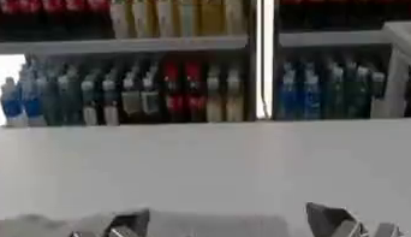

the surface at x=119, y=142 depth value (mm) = 536
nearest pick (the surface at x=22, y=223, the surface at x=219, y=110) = surface at x=22, y=223
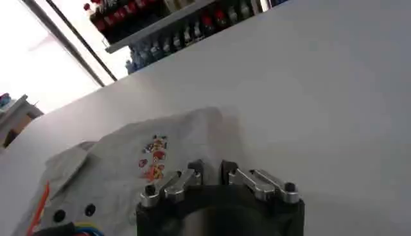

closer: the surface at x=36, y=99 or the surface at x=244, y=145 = surface at x=244, y=145
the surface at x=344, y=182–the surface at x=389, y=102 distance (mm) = 97
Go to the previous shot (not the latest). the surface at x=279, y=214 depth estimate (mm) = 390
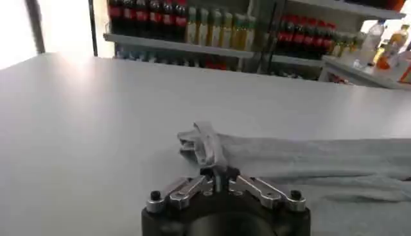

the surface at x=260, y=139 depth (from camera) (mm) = 288
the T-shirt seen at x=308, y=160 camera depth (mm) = 265
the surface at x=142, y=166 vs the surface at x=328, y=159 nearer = surface at x=142, y=166
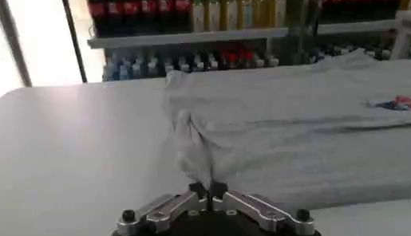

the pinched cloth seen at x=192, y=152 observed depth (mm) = 258
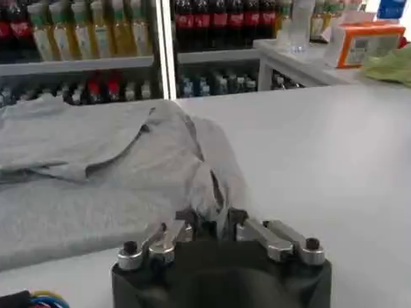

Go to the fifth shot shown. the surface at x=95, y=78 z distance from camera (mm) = 1136
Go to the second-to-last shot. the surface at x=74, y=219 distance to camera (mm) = 199
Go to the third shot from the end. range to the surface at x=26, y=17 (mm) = 1638
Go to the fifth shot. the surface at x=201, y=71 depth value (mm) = 1224
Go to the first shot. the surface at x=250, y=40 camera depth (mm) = 1190
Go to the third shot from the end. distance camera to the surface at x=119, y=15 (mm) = 1149
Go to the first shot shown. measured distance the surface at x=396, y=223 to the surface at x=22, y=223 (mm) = 350
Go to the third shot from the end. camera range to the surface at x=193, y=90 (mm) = 430
